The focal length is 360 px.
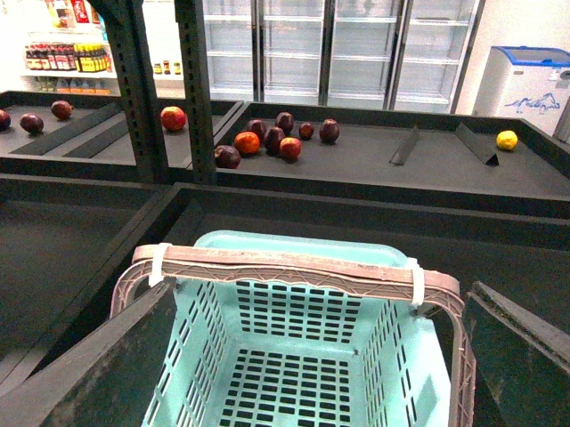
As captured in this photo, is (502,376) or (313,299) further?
(313,299)

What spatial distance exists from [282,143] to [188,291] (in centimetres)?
87.5

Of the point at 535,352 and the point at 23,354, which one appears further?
the point at 23,354

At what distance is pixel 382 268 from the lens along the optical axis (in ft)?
0.896

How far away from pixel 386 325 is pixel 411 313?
0.083m

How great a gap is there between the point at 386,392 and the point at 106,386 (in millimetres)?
412

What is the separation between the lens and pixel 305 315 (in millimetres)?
542

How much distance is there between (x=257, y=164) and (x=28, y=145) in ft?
2.761

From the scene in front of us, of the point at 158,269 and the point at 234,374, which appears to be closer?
the point at 158,269

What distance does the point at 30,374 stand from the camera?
458 mm

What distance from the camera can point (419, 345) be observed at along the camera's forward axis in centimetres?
35.5

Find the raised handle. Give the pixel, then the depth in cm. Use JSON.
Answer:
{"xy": [294, 268], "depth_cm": 27.1}

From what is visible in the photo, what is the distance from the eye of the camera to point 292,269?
270 mm

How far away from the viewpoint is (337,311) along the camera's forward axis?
53.2cm

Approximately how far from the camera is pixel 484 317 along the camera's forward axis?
9.2cm

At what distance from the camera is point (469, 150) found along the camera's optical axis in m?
1.342

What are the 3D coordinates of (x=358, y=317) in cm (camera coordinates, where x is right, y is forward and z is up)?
(11.0, 52.9, -14.9)

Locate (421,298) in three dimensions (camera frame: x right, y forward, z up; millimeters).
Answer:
(100, 258, -59)

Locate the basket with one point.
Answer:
(303,250)
